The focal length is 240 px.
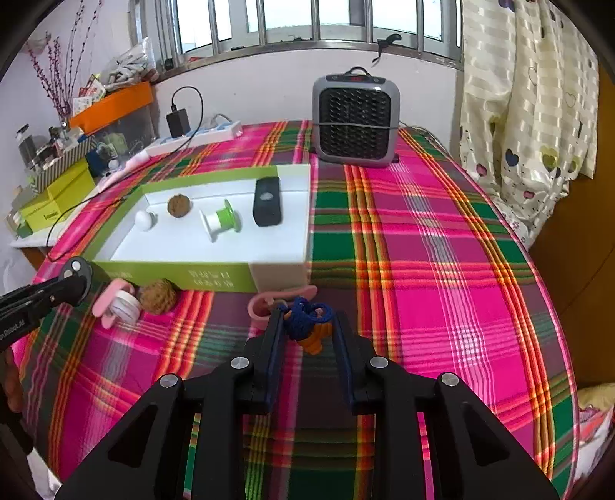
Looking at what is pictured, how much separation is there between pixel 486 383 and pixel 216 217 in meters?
0.264

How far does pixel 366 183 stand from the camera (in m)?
0.279

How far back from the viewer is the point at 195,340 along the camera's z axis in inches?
6.02

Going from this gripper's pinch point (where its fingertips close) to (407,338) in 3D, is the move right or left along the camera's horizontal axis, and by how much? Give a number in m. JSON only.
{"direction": "right", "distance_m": 0.069}

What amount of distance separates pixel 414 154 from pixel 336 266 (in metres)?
0.300

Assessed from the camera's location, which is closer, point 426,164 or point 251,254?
point 251,254

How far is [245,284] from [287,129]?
1.377ft

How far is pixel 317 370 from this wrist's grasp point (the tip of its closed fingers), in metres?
0.036

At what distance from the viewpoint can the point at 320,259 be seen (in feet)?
0.655

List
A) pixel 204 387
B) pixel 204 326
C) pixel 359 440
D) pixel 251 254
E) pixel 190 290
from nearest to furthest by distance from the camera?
pixel 204 387 < pixel 359 440 < pixel 204 326 < pixel 190 290 < pixel 251 254

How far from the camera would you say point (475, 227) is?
0.725 ft

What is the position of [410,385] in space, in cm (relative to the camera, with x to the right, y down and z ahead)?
(3.4, 4.1, 6.3)

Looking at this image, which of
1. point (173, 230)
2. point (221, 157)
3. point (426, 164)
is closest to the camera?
point (173, 230)

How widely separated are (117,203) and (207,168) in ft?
0.600

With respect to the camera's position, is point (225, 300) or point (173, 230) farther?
point (173, 230)

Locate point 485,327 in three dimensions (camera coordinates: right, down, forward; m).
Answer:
(0.142, 0.055, 0.142)

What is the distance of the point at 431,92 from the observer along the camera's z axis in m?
0.460

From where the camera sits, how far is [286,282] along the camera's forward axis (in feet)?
0.554

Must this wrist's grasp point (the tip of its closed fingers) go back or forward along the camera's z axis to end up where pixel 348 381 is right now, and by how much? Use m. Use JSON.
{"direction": "back", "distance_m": 0.058}

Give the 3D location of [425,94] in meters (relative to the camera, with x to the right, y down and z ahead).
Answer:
(0.326, -0.446, 0.470)

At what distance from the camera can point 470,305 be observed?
0.157 metres

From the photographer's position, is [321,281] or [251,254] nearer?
[321,281]

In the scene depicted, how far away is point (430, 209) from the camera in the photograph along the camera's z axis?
244 mm

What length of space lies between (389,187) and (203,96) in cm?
60.9

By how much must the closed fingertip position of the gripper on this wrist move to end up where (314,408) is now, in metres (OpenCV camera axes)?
(0.004, 0.053, -0.009)

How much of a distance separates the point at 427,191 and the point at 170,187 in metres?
0.338

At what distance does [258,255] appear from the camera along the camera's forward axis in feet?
0.674
